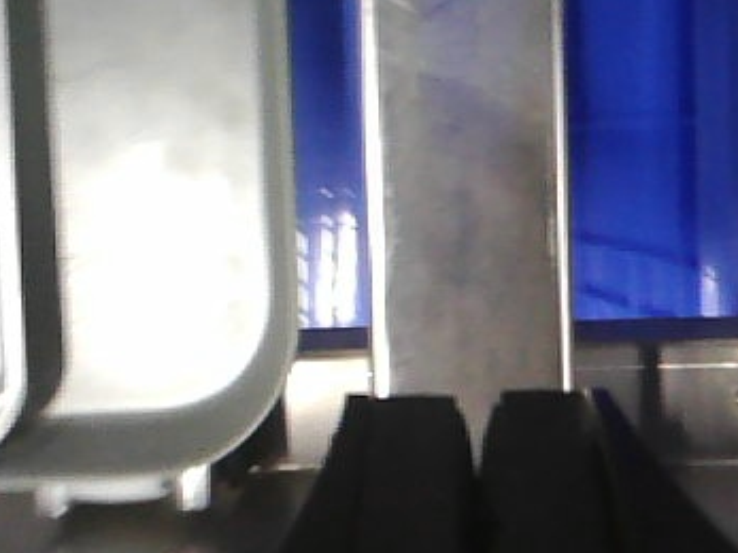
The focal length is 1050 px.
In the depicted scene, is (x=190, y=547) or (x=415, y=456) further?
(x=190, y=547)

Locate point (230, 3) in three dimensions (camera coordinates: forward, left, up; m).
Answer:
(0.224, 0.029, 0.058)

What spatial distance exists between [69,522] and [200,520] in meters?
0.034

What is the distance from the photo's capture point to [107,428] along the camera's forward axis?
243 mm

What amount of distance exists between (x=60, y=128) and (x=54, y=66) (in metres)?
0.014

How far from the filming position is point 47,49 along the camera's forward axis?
235 mm

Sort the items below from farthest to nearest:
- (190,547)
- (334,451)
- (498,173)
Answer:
(190,547) → (498,173) → (334,451)

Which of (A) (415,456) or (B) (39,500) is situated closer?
(A) (415,456)

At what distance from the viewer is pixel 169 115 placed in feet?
0.755

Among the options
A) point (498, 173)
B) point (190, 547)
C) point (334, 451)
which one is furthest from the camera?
point (190, 547)

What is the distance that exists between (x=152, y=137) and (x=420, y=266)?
0.212ft

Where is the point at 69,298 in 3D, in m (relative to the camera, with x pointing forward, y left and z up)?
(0.240, 0.065, -0.004)

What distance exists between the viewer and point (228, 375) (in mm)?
235

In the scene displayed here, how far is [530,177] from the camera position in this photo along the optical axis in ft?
0.713

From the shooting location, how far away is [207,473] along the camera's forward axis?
27.0 cm

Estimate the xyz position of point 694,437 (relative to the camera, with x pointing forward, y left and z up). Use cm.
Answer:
(26.6, -8.2, -4.1)

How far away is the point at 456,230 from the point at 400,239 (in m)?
0.012

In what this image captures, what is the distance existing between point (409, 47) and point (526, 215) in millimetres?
43

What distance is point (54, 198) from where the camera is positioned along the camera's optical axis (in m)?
0.238

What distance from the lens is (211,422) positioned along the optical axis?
9.25 inches

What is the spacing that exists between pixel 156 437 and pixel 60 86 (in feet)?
0.260

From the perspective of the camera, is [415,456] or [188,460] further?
[188,460]

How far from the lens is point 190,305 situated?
235 mm
